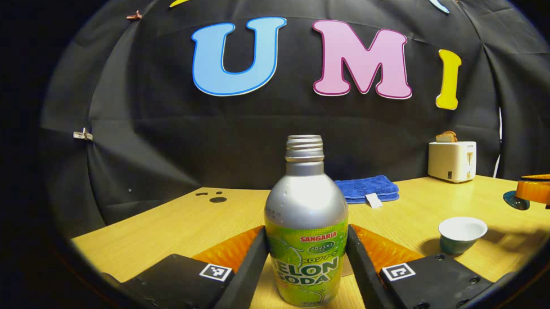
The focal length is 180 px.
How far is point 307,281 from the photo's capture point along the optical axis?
0.10 metres

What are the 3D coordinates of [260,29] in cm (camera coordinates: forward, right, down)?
(42.8, -6.6, -43.0)

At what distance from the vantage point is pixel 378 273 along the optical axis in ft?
0.20

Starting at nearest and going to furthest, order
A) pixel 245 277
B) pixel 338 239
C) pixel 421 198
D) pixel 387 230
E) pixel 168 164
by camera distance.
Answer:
pixel 245 277 < pixel 338 239 < pixel 387 230 < pixel 421 198 < pixel 168 164

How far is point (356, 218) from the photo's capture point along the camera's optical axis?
339 mm

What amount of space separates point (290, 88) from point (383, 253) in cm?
48.4

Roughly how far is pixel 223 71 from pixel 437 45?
836mm

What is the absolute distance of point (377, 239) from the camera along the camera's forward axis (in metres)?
0.10

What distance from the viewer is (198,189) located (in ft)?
1.98

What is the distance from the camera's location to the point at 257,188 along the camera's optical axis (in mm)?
583

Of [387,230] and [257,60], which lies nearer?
[387,230]

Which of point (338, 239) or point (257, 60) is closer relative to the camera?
point (338, 239)

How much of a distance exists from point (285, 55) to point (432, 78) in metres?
0.55

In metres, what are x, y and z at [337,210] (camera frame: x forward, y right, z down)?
(0.104, 0.038, 0.041)

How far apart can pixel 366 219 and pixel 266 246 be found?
0.973ft

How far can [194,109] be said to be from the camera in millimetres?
506

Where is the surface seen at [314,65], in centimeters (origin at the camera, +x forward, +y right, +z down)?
(45.0, 10.3, -29.2)

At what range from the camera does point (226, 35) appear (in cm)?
43.7

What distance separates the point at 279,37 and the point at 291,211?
0.54 m

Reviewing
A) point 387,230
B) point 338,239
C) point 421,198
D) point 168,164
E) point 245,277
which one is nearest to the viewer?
point 245,277

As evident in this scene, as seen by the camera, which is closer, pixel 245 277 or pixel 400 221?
pixel 245 277

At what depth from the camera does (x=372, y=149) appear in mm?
509

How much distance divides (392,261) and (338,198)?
6.0 cm
